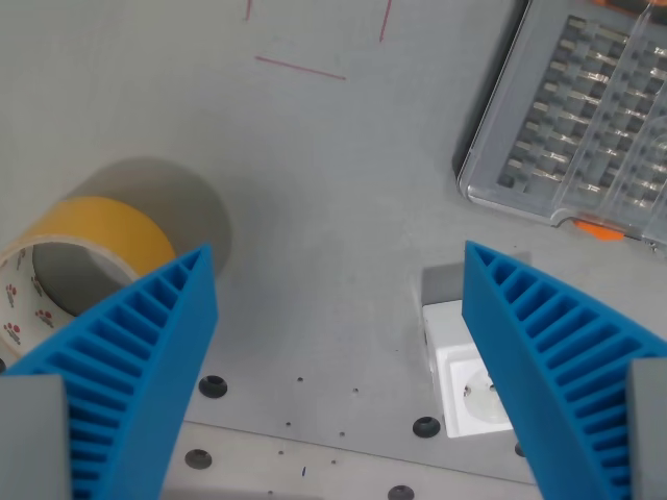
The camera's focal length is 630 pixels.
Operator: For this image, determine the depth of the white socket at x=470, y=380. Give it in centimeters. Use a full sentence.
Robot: The white socket at x=470, y=380 has a depth from the camera of 35.1 centimeters.
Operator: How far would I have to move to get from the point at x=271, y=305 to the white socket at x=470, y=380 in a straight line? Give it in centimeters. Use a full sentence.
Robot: The direct distance between the point at x=271, y=305 and the white socket at x=470, y=380 works out to 12.2 centimeters.
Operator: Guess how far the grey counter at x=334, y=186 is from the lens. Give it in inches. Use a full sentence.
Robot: From where the picture was taken, the grey counter at x=334, y=186 is about 13.4 inches away.
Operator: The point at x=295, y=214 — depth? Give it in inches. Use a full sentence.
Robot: Seen from the camera, the point at x=295, y=214 lies at a depth of 13.7 inches.
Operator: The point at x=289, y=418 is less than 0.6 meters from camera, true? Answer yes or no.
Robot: yes
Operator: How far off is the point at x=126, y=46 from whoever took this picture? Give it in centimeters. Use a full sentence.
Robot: Along the camera's viewing axis, the point at x=126, y=46 is 30.9 centimeters out.
